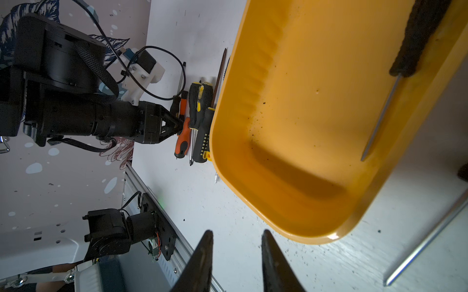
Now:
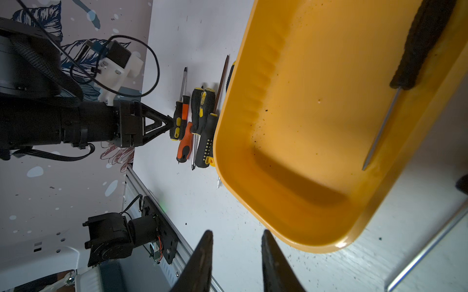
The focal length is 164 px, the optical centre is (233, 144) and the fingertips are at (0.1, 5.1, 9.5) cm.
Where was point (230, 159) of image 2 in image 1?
[227, 153]
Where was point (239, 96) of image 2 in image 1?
[236, 87]
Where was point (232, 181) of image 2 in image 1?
[229, 175]
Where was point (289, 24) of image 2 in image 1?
[287, 14]
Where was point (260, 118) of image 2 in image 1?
[258, 111]
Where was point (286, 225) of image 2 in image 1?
[283, 218]
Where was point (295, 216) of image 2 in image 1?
[292, 209]
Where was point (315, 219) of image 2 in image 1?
[312, 211]
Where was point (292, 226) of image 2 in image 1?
[289, 218]
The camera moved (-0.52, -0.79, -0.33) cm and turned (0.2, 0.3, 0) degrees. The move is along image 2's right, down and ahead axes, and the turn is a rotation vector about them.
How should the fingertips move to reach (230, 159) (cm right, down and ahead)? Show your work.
Match in image 1: (227, 153)
Lens distortion: small
Without the rotation = (227, 153) rotated by (-0.2, -0.3, 0) degrees = (226, 154)
Disparity in y = 154 - 159 = -5 px, too small to triangulate
Depth by eye ≈ 20.6 cm
Right of the camera = (x - centre x) · depth / focal length = (230 - 233) · 20.6 / 164 = -0.4 cm
Down from the camera = (y - centre y) · depth / focal length = (159 - 144) · 20.6 / 164 = 1.9 cm
Offset = (right, down, depth) - fingertips = (-0.4, 1.9, 20.6) - (0.1, 5.1, 9.5) = (-0.5, -3.2, 11.1) cm
Between the fingers? no
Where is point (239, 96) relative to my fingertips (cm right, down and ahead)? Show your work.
Match in image 1: (236, 87)
Lens distortion: small
Without the rotation = (236, 87) rotated by (-0.2, -0.3, 0) degrees = (235, 88)
Disparity in y = 88 - 96 = -8 px, too small to triangulate
Depth by eye ≈ 19.2 cm
Right of the camera ≈ 0.7 cm
Down from the camera ≈ -5.3 cm
Offset = (right, down, depth) - fingertips = (0.7, -5.3, 19.2) - (0.1, 5.1, 9.5) = (0.6, -10.4, 9.7) cm
Between the fingers? no
